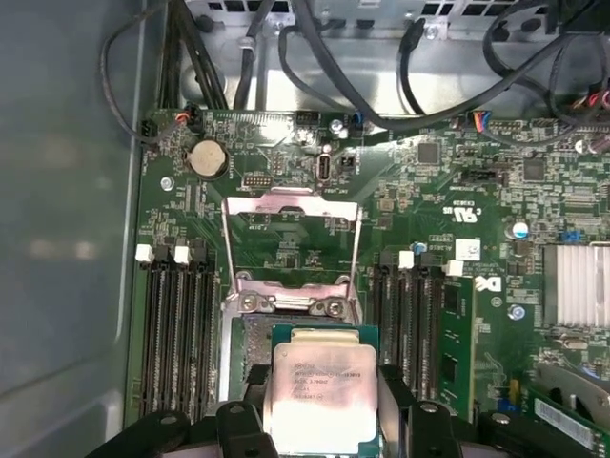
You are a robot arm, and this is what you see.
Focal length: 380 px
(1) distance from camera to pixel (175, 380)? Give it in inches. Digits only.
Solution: 8.1
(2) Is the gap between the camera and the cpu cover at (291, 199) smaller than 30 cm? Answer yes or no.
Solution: Yes
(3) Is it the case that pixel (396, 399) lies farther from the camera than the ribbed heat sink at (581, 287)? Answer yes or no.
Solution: No
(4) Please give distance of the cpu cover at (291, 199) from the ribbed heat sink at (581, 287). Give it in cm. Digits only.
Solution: 15.9
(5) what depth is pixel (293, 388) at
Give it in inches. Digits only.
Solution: 6.1
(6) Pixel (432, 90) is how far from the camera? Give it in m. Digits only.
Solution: 0.225
